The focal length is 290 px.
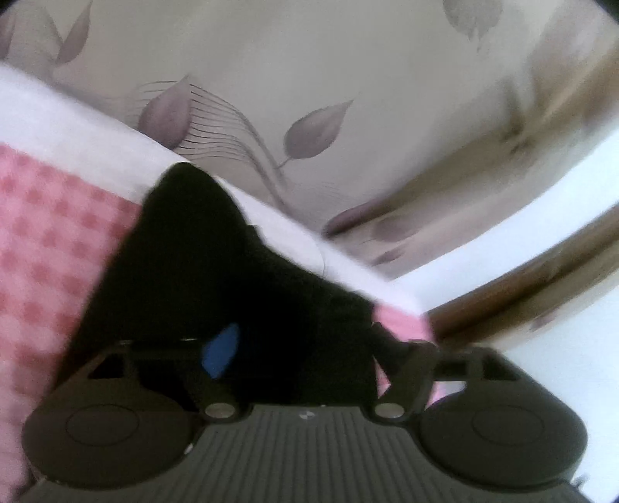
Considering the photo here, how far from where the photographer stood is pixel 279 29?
175 millimetres

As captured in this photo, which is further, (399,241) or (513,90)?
(399,241)

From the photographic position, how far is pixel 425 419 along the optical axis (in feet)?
0.192

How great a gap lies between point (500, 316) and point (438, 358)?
1.373m

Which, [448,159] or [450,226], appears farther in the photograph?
[450,226]

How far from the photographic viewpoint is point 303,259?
1.183ft

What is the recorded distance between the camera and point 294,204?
0.367m

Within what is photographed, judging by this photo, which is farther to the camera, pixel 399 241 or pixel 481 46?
pixel 399 241

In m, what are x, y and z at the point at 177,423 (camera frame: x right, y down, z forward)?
(-0.031, 0.039, 0.056)

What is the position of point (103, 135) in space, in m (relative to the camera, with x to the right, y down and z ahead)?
(-0.182, -0.111, 0.189)

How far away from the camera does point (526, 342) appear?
1202 millimetres

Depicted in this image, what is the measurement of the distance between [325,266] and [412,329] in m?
0.288

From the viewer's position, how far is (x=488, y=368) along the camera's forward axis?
72 millimetres

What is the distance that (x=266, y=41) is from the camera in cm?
18.3

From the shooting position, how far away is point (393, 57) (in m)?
0.207

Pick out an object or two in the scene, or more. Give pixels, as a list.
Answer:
- pink checked cloth (45, 240)
- small black garment (216, 271)

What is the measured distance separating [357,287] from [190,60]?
37.4 centimetres

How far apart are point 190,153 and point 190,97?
66 mm
